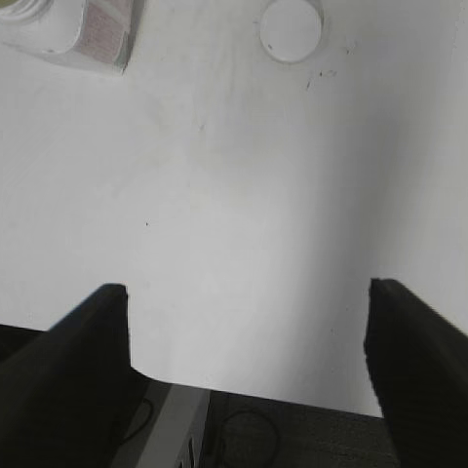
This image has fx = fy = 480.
Across and up/down, how far is the bottle seen at (73, 33) from where the TCP is pointing? Answer in a sentence.
Correction is 7.8 cm to the left and 5.8 cm up.
How much farther forward along the gripper's pointing direction is the bottle seen at (73, 33) than the fingertips? Tell me briefly.
Close to 14.0 cm.
